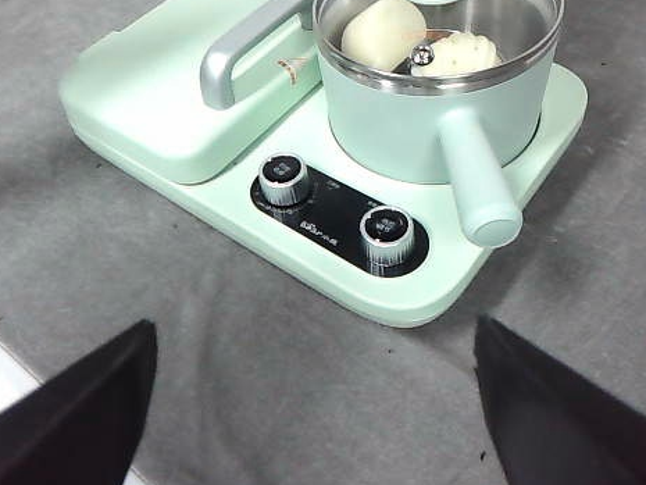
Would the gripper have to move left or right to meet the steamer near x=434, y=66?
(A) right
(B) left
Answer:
A
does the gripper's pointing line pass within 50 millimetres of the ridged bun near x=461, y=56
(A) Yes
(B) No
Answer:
B
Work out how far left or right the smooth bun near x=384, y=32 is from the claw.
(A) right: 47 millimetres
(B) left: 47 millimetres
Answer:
A
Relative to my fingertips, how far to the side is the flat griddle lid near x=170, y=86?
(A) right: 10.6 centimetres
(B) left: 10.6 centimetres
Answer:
B
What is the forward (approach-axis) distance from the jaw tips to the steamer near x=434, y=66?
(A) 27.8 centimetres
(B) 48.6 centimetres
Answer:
A
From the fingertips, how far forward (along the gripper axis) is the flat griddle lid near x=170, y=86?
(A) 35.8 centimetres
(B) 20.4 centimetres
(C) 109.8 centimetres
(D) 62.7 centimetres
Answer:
A
